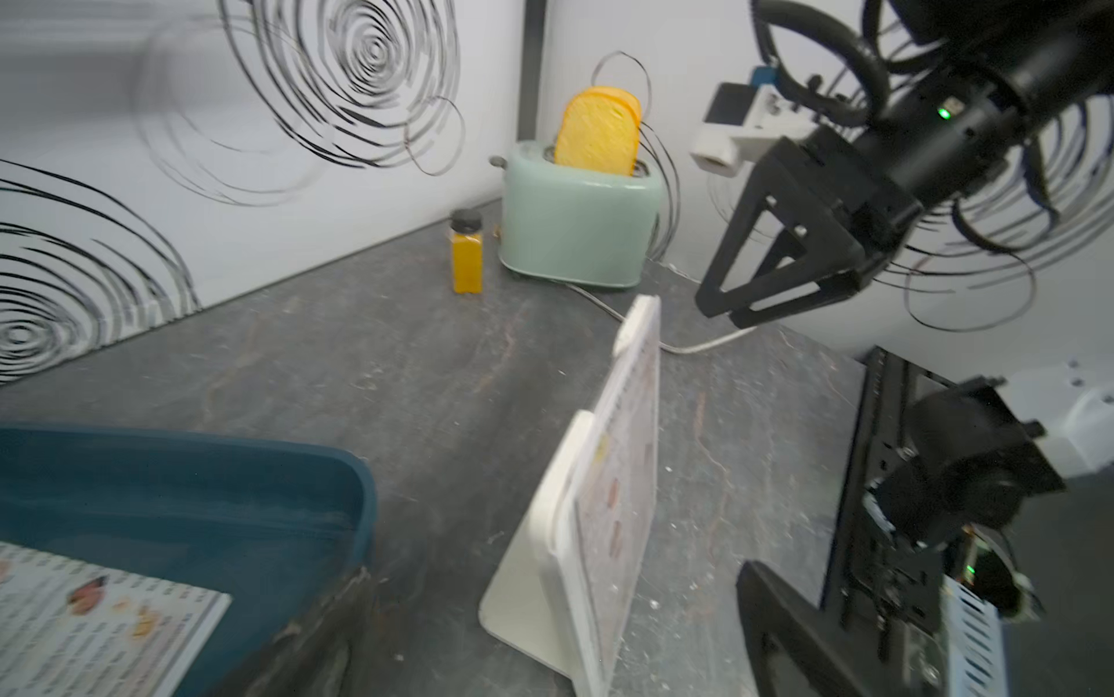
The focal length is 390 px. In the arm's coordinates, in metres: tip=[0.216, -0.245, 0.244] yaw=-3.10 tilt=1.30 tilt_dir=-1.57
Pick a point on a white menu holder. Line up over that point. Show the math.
White menu holder: at (554, 606)
Where the gripper would land: below the picture
Error right in the picture ≈ 0.012 m
Error up in the picture ≈ 0.018 m
Picture right, in the arm's axes = (cos(yaw), sin(yaw)) = (cos(-3.10), sin(-3.10)) = (-0.999, -0.042)
Picture up, in the arm's axes = (-sin(yaw), cos(yaw)) = (0.042, -0.999)
Move = error right * picture right + error up * picture up = 0.012 * (-0.999, -0.042) + 0.018 * (0.042, -0.999) = (-0.011, -0.018) m
New position = tip + move = (0.216, -0.245) + (-0.011, -0.018) = (0.205, -0.263) m
Length of the move = sqrt((-0.011)^2 + (-0.018)^2) = 0.021 m
Lined up before the move (within 0.02 m)? 0.021 >= 0.02, so no
